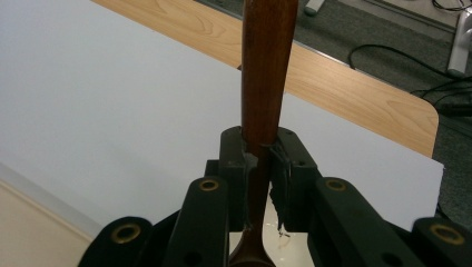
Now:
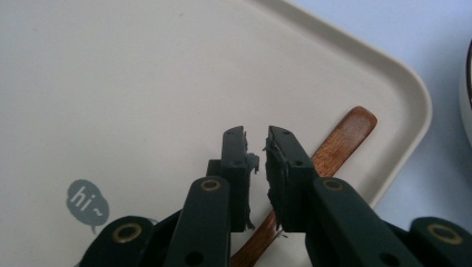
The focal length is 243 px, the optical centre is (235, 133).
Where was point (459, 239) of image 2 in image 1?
on the gripper
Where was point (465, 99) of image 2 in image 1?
out of view
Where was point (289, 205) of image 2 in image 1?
on the gripper
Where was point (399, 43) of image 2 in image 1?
hidden
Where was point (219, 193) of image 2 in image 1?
on the gripper
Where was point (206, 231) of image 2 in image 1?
on the gripper
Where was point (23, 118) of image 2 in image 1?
out of view
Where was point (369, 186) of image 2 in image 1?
out of view
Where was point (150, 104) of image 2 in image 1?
out of view
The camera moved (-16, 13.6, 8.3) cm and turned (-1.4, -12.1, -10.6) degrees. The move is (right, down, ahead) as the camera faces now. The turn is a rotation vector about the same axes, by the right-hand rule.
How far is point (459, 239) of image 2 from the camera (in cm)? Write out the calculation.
Same point in image 1: it moves with the camera, so can't triangulate
Estimated depth ≈ 5.3 cm
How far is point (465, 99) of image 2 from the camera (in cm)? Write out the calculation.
Same point in image 1: out of view, so can't triangulate
Estimated depth ≈ 11.4 cm
